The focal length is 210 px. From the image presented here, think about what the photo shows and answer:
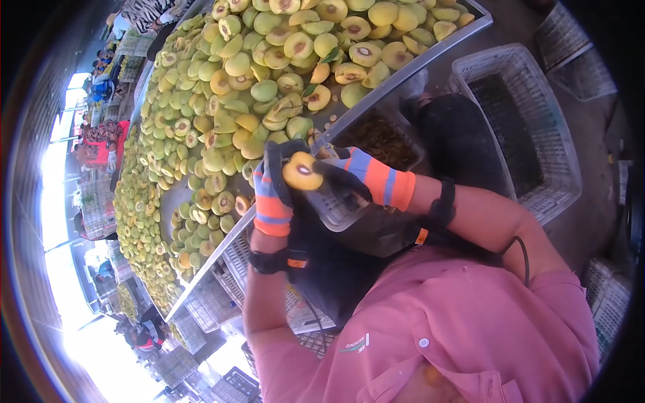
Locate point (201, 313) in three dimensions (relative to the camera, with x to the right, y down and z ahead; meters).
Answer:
(-0.981, 0.782, 1.257)

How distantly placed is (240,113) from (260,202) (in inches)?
10.81

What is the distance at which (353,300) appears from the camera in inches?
16.67

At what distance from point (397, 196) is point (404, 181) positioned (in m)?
0.024

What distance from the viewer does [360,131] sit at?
706 millimetres

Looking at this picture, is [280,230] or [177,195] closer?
[280,230]

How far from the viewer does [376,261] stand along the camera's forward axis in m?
0.427

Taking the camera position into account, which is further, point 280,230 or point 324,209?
point 324,209

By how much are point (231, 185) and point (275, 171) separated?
0.361 metres

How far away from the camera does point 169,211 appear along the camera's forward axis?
747 millimetres

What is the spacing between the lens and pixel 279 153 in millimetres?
278

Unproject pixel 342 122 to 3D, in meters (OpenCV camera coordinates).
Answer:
(0.027, -0.163, 0.344)

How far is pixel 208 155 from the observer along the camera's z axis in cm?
44.0

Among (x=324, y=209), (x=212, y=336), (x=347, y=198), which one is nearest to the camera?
(x=347, y=198)

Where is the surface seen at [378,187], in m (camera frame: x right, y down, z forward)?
(0.070, -0.036, 0.275)

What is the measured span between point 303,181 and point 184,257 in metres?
0.651

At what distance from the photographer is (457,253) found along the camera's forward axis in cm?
30.4

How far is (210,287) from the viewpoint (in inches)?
44.77

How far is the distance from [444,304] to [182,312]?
2577 millimetres

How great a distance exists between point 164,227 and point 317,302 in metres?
0.906

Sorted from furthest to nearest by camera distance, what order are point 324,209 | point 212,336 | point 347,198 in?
point 212,336 > point 324,209 > point 347,198

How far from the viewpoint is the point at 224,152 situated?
461 millimetres
